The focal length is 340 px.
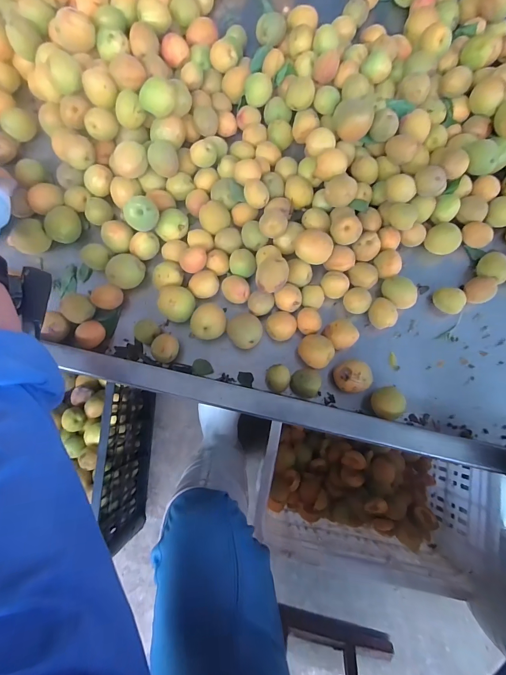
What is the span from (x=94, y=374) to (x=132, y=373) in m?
0.042

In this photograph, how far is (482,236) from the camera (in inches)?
17.90

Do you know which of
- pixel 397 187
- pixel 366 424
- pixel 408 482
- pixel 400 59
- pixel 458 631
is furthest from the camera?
pixel 458 631

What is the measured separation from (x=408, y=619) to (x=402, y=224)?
811 millimetres

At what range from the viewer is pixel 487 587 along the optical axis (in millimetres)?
514

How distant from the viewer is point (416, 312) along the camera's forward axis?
447mm

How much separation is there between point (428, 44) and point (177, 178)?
1.291ft

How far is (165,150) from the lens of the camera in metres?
0.444

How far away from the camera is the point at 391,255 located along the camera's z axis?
43.2 cm

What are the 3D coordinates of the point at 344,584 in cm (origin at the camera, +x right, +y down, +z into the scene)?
(19.8, 53.6, 76.2)

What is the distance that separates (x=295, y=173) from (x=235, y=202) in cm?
9.6

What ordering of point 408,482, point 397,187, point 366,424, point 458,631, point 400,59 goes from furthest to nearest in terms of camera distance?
point 458,631 → point 408,482 → point 400,59 → point 397,187 → point 366,424

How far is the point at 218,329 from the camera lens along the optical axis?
0.418 metres

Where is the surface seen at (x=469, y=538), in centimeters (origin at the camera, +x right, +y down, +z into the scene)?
(33.5, 30.9, 54.6)

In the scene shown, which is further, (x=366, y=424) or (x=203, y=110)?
(x=203, y=110)

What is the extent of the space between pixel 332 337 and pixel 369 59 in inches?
15.37

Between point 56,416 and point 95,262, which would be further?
point 56,416

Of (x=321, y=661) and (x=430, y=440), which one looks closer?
(x=430, y=440)

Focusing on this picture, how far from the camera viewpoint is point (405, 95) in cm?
47.5

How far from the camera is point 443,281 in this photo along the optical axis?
18.50 inches

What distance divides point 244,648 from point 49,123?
658 millimetres

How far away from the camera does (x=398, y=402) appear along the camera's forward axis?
39.9cm

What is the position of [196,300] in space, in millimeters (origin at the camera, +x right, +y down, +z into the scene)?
(-74, -49, 441)
